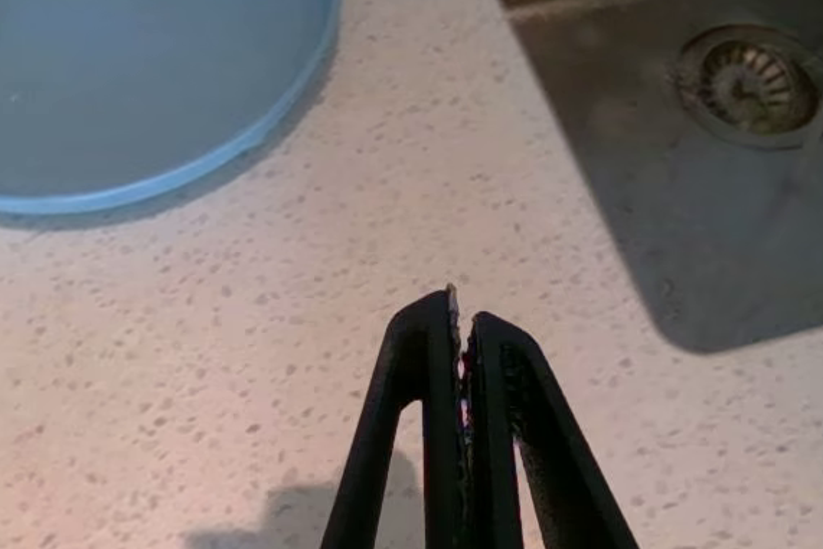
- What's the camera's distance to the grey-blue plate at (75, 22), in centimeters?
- about 37.7 cm
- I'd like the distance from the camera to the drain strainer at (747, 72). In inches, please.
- about 25.6 in
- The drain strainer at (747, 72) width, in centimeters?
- about 9.8 cm
